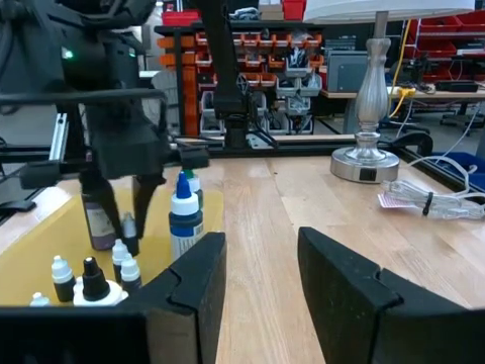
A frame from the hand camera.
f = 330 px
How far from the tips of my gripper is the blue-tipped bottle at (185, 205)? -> about 17.6 centimetres
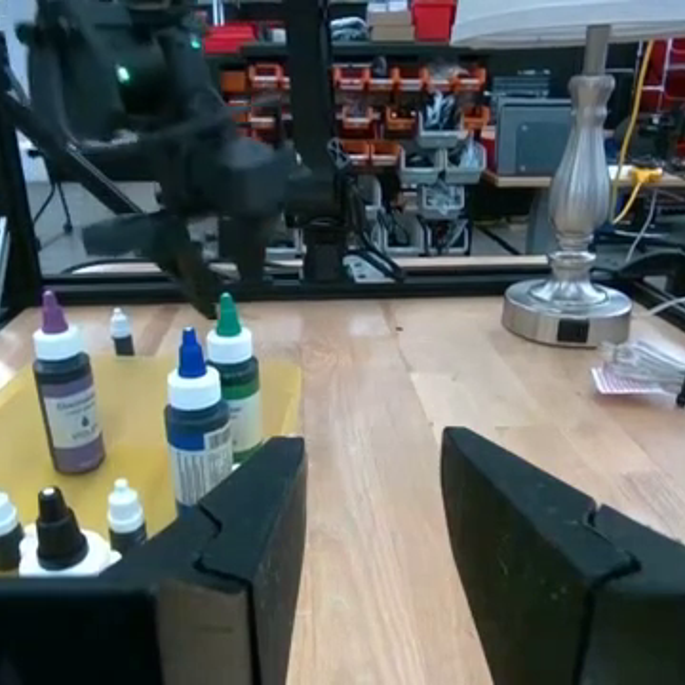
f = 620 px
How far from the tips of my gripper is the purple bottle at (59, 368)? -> about 31.3 centimetres
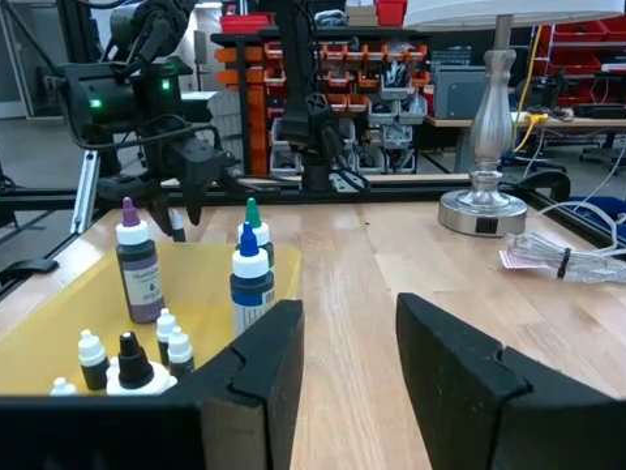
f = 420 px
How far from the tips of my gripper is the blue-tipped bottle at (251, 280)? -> about 21.0 centimetres
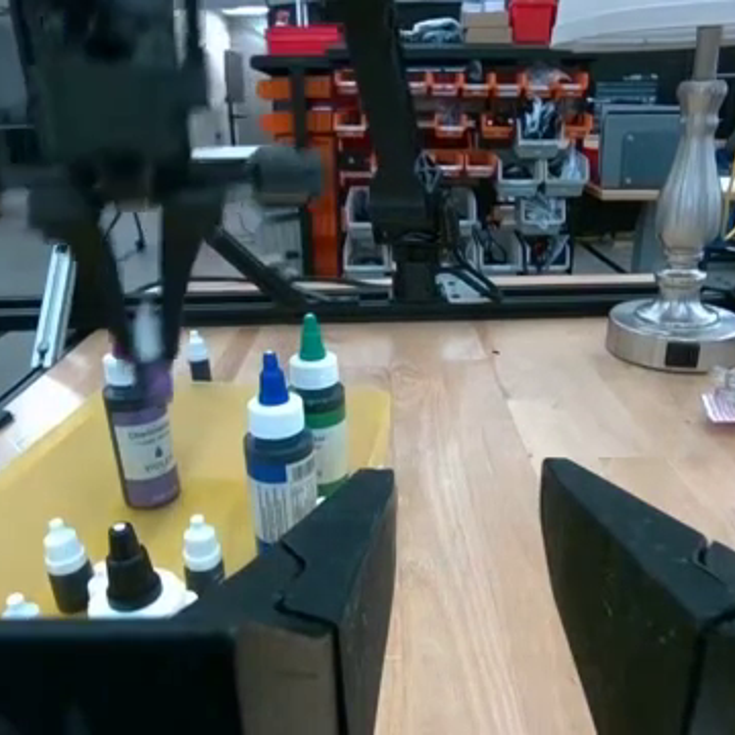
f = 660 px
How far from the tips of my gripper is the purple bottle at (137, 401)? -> about 31.3 centimetres
